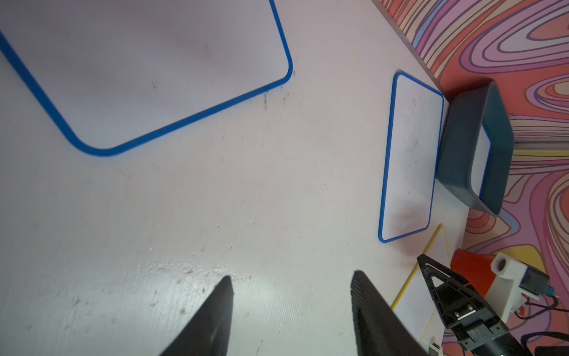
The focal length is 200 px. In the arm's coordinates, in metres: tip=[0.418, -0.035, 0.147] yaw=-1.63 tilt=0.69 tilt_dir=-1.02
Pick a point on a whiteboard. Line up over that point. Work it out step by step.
Whiteboard: at (415, 115)
Where the gripper would land: (213, 217)
Offset right in the image: about 0.406 m
Offset up in the image: about 0.135 m
Image right, in the arm's axes = (cos(yaw), sin(yaw)) = (cos(-1.63), sin(-1.63)) = (-0.059, -0.998)
Image up, in the arm's axes = (-sin(yaw), cos(yaw)) = (0.998, -0.059)
Move = offset right * image right + offset up * image up = 0.406 * (-0.059, -0.998) + 0.135 * (0.998, -0.059) = (0.111, -0.413) m
Goal = tip + move = (0.418, -0.035) + (0.111, -0.413) = (0.529, -0.448) m
Distance to move = sqrt(0.111^2 + (-0.413)^2) = 0.428 m
Lined up before the move (within 0.02 m)? 0.428 >= 0.02, so no
